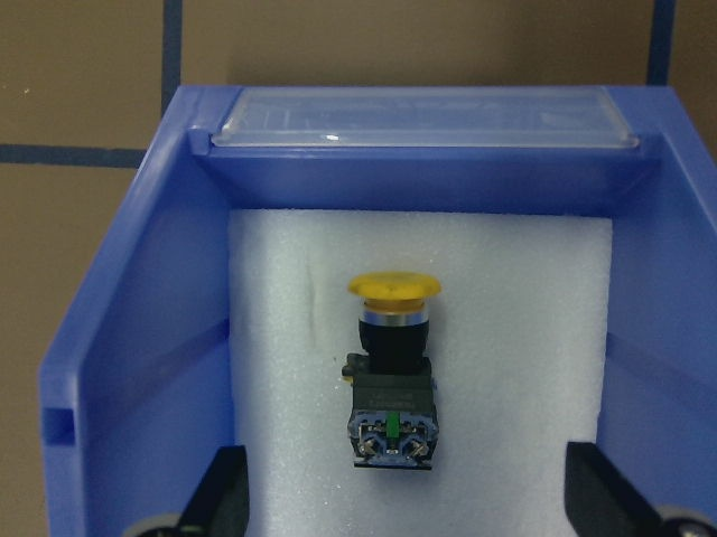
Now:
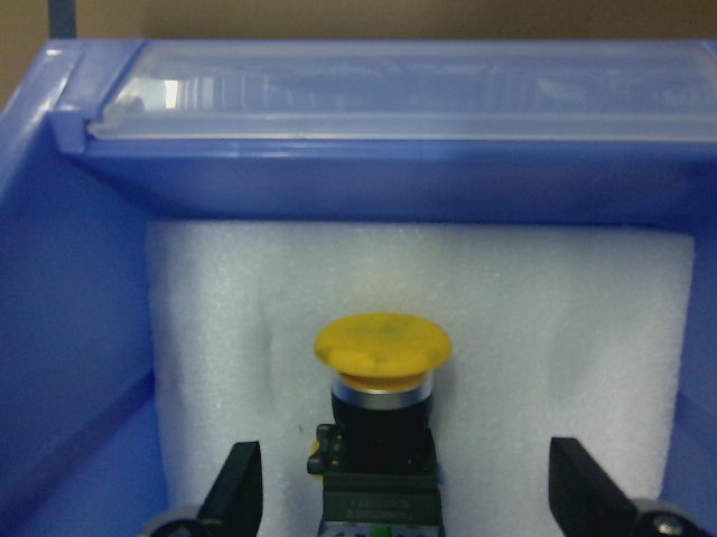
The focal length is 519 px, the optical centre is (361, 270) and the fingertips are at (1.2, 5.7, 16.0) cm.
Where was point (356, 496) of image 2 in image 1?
[376, 390]
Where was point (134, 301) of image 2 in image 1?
[219, 266]
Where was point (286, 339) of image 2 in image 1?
[325, 293]
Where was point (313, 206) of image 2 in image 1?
[347, 196]
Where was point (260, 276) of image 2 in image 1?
[309, 247]
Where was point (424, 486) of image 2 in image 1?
[422, 383]
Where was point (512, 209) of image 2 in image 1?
[484, 199]
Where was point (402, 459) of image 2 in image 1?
[407, 364]
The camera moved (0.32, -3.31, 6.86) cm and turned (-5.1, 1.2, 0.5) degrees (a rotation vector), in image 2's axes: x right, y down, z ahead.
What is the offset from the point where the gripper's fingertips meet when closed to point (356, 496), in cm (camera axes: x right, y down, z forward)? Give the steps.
Same point in image 1: (376, 390)
Lens distortion: small
With the camera's turn undone = (376, 390) rotated by (5.1, -1.2, -0.5) degrees = (366, 342)
Disparity in y = 342 - 496 = -154 px
Pixels from centre = 342 - 270 = 72 px
Depth = (focal length * move down - pixels from centre * move ahead) / disparity = (519 * (-3.31) - 72 * 6.86) / (-154) = (-1717.89 - 493.92) / (-154) = -2211.81 / (-154) = 14.4 cm
Right of the camera = (x - centre x) * depth / focal length = (356 - 361) * 14.4 / 519 = -0.1 cm
Down from the camera = (y - centre y) * depth / focal length = (496 - 270) * 14.4 / 519 = 6.3 cm
Offset = (right, down, depth) - fingertips = (-0.1, 6.3, 14.4) - (1.2, 5.7, 16.0) = (-1.3, 0.6, -1.6) cm
Between the fingers? yes
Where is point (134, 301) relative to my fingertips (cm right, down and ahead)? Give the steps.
Same point in image 1: (219, 266)
Lens distortion: small
With the camera's turn undone = (219, 266) rotated by (5.1, -1.2, -0.5) degrees = (206, 221)
Disparity in y = 221 - 301 = -80 px
Pixels from centre = 221 - 270 = -49 px
Depth = (focal length * move down - pixels from centre * move ahead) / disparity = (519 * (-3.31) - (-49) * 6.86) / (-80) = (-1717.89 - (-336.14)) / (-80) = -1381.75 / (-80) = 17.3 cm
Right of the camera = (x - centre x) * depth / focal length = (134 - 361) * 17.3 / 519 = -7.6 cm
Down from the camera = (y - centre y) * depth / focal length = (301 - 270) * 17.3 / 519 = 1.0 cm
Offset = (right, down, depth) - fingertips = (-7.6, 1.0, 17.3) - (1.2, 5.7, 16.0) = (-8.8, -4.7, 1.3) cm
Between the fingers? no
